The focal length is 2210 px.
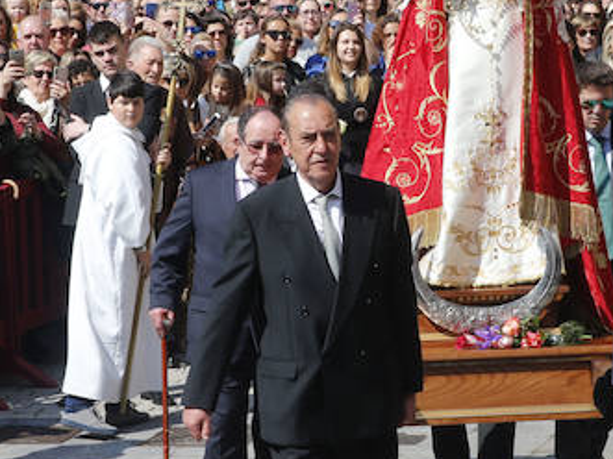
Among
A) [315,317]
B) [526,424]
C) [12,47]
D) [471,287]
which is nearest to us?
[315,317]

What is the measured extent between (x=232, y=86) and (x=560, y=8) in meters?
4.06

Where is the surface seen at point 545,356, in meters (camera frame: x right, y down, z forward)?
(0.85, 0.45, 7.86)

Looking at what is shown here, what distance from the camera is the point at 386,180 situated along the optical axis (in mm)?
8253

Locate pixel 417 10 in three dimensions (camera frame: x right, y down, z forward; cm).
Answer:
(41, -82, 823)

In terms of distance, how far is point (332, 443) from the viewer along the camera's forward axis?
6.77 m

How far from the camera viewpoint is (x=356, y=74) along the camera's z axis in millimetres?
13011

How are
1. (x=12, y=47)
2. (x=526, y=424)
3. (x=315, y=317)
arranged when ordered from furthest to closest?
(x=12, y=47)
(x=526, y=424)
(x=315, y=317)

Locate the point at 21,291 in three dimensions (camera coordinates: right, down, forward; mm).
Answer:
(-1613, 349, 12656)

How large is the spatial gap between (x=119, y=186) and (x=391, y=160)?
3003 millimetres

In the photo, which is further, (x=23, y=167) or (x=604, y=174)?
(x=23, y=167)

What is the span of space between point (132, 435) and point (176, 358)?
74.0 inches

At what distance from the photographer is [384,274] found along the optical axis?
6.94m

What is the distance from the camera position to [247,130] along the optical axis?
8581mm

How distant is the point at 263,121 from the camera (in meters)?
8.58

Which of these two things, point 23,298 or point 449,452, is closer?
point 449,452

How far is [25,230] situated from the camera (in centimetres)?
1289

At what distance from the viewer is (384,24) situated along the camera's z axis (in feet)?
48.0

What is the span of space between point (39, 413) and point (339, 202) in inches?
196

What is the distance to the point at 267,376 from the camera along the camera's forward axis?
6863 millimetres

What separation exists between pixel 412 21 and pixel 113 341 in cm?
334

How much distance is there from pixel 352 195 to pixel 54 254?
6506mm

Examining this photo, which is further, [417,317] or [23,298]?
[23,298]
